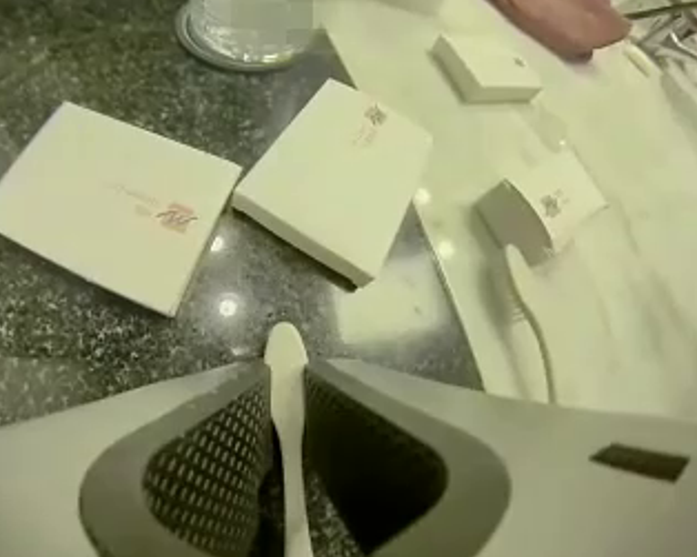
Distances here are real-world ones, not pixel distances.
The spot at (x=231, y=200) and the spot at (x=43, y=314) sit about 3 in from each other.
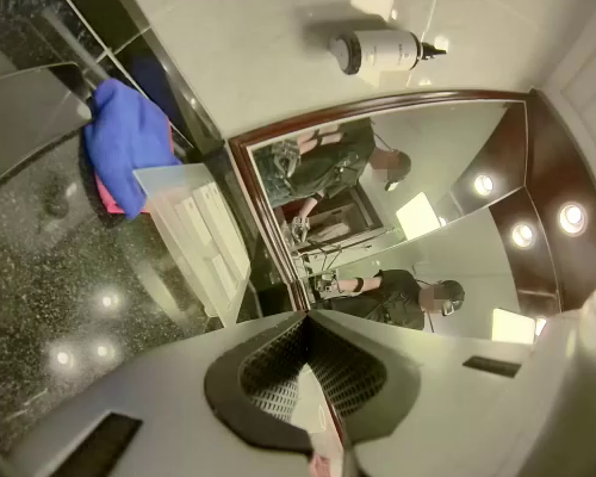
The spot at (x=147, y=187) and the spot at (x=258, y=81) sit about 9 in from each other.
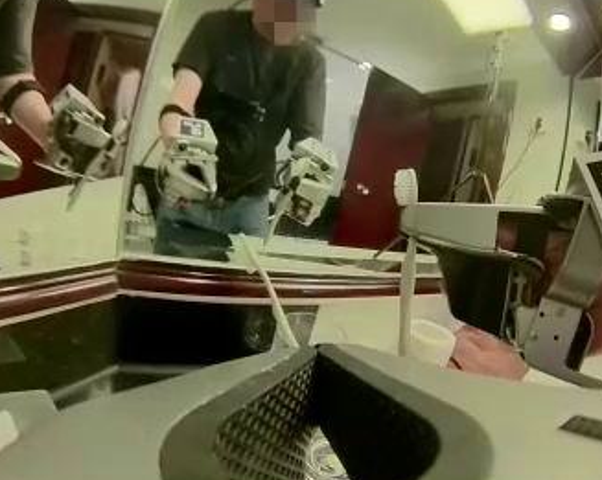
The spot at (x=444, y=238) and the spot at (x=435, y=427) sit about 6 in from each other.
